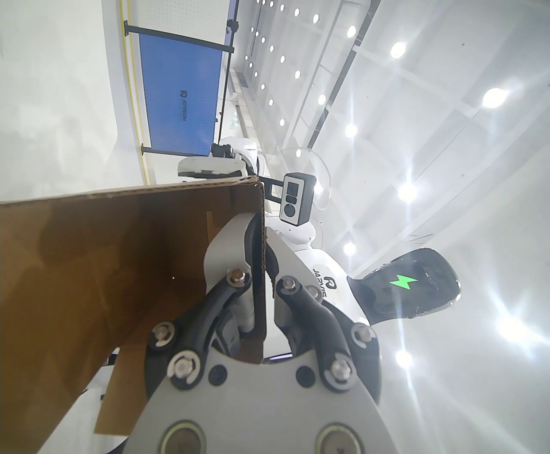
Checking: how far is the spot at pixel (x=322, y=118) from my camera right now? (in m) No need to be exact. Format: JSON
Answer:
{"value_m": 5.5}
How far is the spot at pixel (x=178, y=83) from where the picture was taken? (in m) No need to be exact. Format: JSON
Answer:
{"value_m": 2.5}
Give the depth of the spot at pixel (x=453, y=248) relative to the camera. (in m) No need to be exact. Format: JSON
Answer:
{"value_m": 3.4}
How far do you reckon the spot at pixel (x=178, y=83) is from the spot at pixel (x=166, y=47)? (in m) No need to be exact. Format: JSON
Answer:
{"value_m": 0.4}
